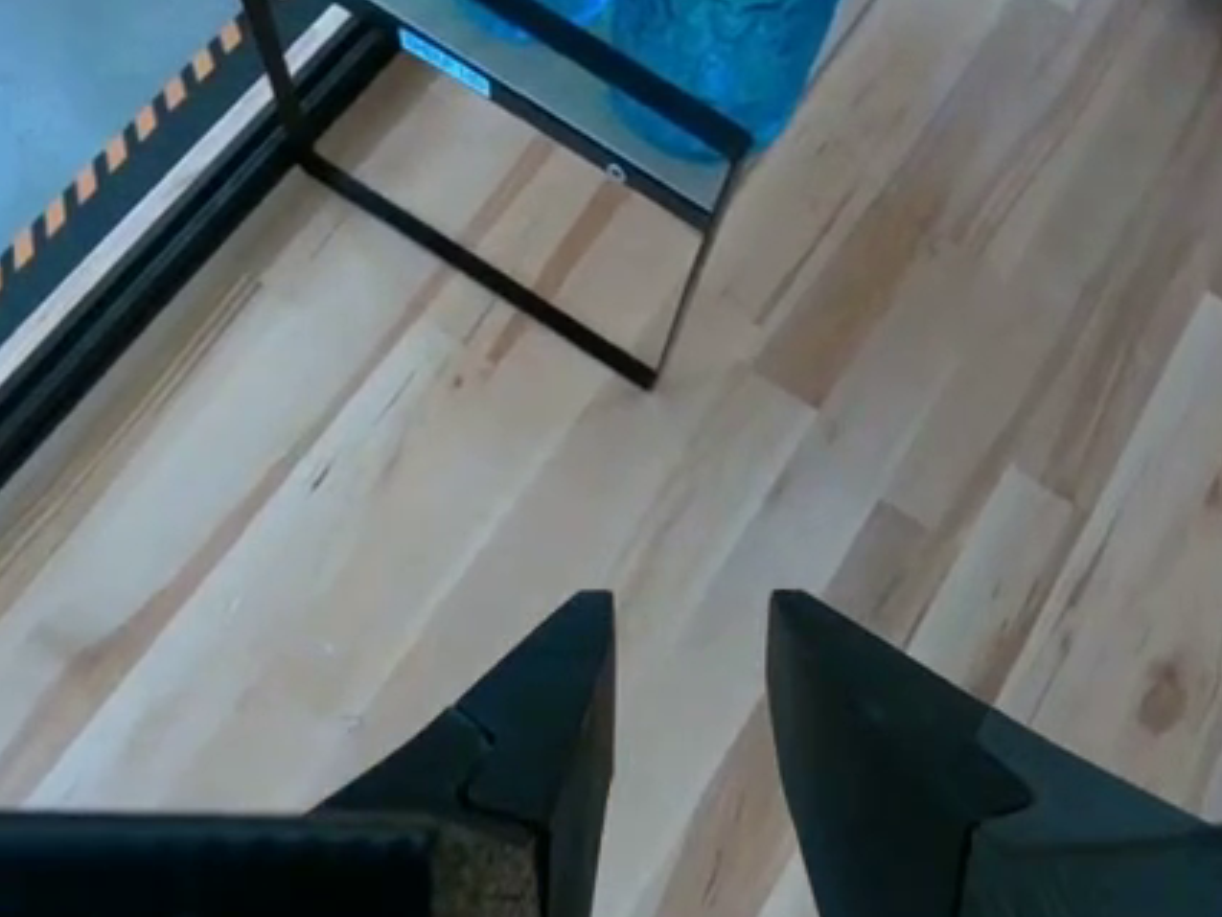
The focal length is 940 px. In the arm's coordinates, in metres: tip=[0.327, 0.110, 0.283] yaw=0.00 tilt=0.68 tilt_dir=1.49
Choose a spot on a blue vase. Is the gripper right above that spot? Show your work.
Blue vase: at (723, 7)
Going straight down, the gripper lands at: (599, 746)
Gap right in the picture ≈ 0.021 m
Gap up in the picture ≈ 0.171 m
Picture right, in the arm's axes = (cos(yaw), sin(yaw)) = (cos(0.00), sin(0.00)) = (1.000, 0.000)
Picture up, in the arm's axes = (-sin(yaw), cos(yaw)) = (0.000, 1.000)
Move = gap right · picture right + gap up · picture up = 0.021 · (1.000, 0.000) + 0.171 · (0.000, 1.000) = (0.021, 0.171) m
Goal = tip + move = (0.327, 0.110) + (0.021, 0.171) = (0.348, 0.281) m
Length of the move = √(0.021² + 0.171²) = 0.172 m
Lined up (within 0.02 m)? 0.172 ≥ 0.02, so no
